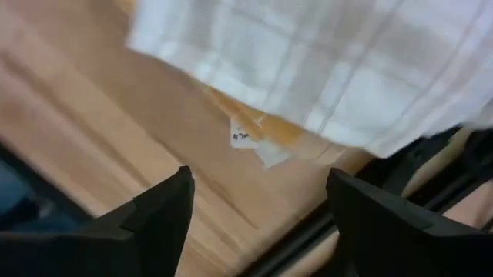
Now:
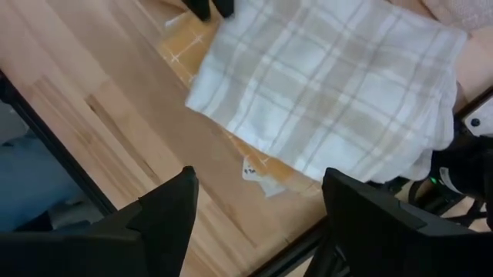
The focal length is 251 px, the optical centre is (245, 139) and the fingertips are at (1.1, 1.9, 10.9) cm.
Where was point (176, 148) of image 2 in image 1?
[138, 115]
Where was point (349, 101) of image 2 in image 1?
[393, 7]
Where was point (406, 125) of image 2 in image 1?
[489, 38]
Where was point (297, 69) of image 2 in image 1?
out of view
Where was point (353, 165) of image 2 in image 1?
[399, 114]
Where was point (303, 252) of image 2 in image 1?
[320, 231]
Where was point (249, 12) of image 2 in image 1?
out of view
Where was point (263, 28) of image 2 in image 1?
out of view
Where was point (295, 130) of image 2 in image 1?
[302, 68]
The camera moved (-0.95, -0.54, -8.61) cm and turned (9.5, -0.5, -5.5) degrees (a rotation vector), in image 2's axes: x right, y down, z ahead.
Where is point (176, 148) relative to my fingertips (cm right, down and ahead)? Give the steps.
Match in image 1: (138, 115)
Lens distortion: small
Corrected for the turn = (138, 115) rotated by (-9.5, 0.5, 5.5) degrees = (142, 147)
Parallax in x = 142 − 176 = -34 px
Pixels from centre = 142 − 245 = -103 px
Depth = (focal length × move right − pixels from centre × move ahead) / parallax = (251 × (-0.95) − (-103) × (-8.61)) / (-34) = (-238.45 − 886.83) / (-34) = -1125.28 / (-34) = 33.1 cm
Right of the camera = (x − centre x) × depth / focal length = (176 − 245) × 33.1 / 251 = -9.1 cm
Down from the camera = (y − centre y) × depth / focal length = (148 − 139) × 33.1 / 251 = 1.2 cm
Offset = (right, down, depth) − fingertips = (-9.1, 1.2, 33.1) − (1.1, 1.9, 10.9) = (-10.2, -0.7, 22.2) cm
Would the fingertips close on that exact spot? no
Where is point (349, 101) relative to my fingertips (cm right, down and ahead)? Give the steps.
Match in image 1: (393, 7)
Lens distortion: small
Corrected for the turn = (393, 7) rotated by (-9.5, 0.5, 5.5) degrees = (396, 69)
Parallax in x = 396 − 349 = 47 px
Pixels from centre = 396 − 245 = 151 px
Depth = (focal length × move right − pixels from centre × move ahead) / parallax = (251 × (-0.95) − 151 × (-8.61)) / 47 = (-238.45 − (-1300.11)) / 47 = 1061.66 / 47 = 22.6 cm
Right of the camera = (x − centre x) × depth / focal length = (349 − 245) × 22.6 / 251 = 9.4 cm
Down from the camera = (y − centre y) × depth / focal length = (101 − 139) × 22.6 / 251 = -3.4 cm
Offset = (right, down, depth) − fingertips = (9.4, -3.4, 22.6) − (1.1, 1.9, 10.9) = (8.3, -5.3, 11.7) cm
Would the fingertips close on that exact spot? no
